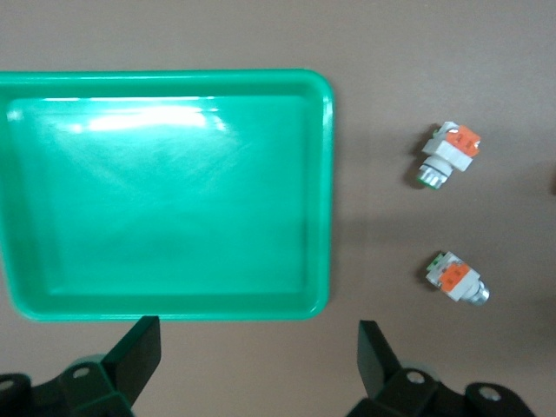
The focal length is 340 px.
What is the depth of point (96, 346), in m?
0.391
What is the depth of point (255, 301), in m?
0.374
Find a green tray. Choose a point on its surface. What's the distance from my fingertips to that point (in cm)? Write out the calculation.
Where the fingertips would meet: at (259, 339), depth ≈ 16.4 cm
Green tray: at (167, 195), depth ≈ 35.0 cm
Forward = object depth − fingertip depth = 35.0 − 16.4 = 18.6 cm
Right of the fingertips ≈ -10.8 cm
Down from the fingertips ≈ -8.0 cm
Straight-line distance = √(forward² + right² + down²) = √(18.6² + (-10.8)² + (-8.0)²) = 22.9 cm
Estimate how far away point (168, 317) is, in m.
0.362
